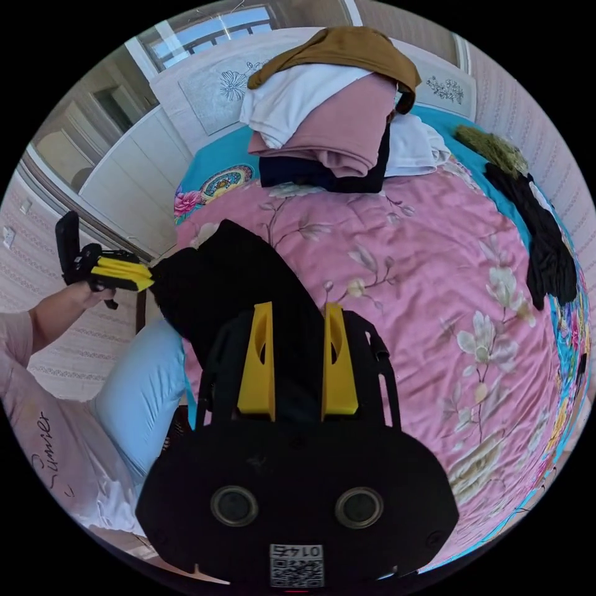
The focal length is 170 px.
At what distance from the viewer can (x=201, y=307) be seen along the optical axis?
0.800 feet

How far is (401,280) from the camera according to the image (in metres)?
0.217

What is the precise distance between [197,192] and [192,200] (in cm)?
3.6

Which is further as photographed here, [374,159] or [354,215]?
[354,215]

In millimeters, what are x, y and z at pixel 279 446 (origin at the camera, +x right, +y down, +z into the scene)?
(-5, 43, 42)

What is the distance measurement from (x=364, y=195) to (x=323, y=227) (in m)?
0.112

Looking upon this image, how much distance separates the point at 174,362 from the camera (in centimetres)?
31.9

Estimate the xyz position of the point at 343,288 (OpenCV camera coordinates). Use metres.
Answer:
(0.064, -0.021, 0.231)

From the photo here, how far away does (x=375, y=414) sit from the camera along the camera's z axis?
0.055 m

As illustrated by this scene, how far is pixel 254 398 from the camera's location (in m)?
0.062

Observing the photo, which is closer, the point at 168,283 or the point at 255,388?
the point at 255,388

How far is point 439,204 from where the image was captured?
0.751 ft

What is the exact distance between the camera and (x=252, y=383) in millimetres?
67

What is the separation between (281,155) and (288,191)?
0.279 ft

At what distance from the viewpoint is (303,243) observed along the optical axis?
0.866 ft

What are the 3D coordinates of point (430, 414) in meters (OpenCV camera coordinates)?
(0.185, 0.151, 0.167)

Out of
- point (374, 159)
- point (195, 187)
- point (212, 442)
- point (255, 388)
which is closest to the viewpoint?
point (212, 442)

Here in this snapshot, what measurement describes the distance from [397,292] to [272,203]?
0.894ft

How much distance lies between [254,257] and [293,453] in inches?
10.35

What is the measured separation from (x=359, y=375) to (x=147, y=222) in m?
1.503

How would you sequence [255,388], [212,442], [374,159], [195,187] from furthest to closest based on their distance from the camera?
1. [195,187]
2. [374,159]
3. [255,388]
4. [212,442]

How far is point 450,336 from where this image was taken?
186 mm
